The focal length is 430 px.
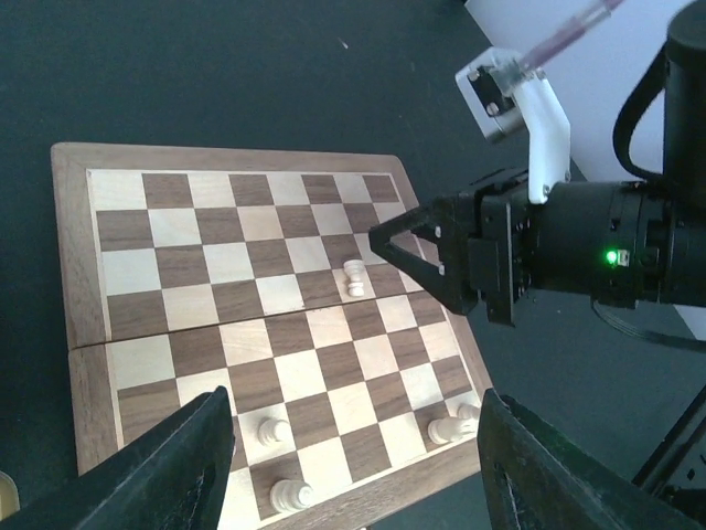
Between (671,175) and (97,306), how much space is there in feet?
0.95

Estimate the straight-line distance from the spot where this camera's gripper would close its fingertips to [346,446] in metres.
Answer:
0.20

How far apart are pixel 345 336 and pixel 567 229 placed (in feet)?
0.56

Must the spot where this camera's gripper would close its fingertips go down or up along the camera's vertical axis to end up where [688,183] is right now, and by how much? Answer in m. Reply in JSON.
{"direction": "up", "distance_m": 0.064}

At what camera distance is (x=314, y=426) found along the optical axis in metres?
0.28

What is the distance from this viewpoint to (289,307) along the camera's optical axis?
30.5 cm

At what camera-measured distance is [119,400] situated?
0.773ft

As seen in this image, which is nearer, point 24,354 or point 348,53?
point 24,354

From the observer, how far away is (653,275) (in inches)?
7.18

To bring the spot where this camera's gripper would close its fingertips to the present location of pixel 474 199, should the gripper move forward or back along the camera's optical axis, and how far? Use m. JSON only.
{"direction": "forward", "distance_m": 0.112}

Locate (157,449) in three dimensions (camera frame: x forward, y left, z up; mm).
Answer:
(65, 30, -28)

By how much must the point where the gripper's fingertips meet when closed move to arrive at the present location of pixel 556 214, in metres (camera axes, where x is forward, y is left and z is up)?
(0.109, -0.095, 0.058)

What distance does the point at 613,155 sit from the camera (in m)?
0.65

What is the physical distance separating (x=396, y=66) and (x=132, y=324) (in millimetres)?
448

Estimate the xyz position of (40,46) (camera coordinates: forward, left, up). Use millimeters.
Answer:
(337, 247, 174)

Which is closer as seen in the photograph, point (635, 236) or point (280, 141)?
point (635, 236)

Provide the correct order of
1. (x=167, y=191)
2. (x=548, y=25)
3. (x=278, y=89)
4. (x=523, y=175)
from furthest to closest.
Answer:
(x=548, y=25) > (x=278, y=89) > (x=167, y=191) > (x=523, y=175)

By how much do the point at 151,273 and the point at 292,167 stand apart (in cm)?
14.7

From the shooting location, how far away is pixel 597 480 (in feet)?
0.19

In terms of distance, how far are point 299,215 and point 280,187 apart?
29mm

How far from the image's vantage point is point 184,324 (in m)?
0.27

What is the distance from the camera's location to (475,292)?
9.16 inches

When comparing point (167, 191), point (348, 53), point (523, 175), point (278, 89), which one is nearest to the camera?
point (523, 175)

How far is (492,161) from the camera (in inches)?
21.50

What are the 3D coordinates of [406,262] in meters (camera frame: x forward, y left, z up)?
(0.257, -0.031, 0.004)

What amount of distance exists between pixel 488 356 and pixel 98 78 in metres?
0.41

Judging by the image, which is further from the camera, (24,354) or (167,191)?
(167,191)
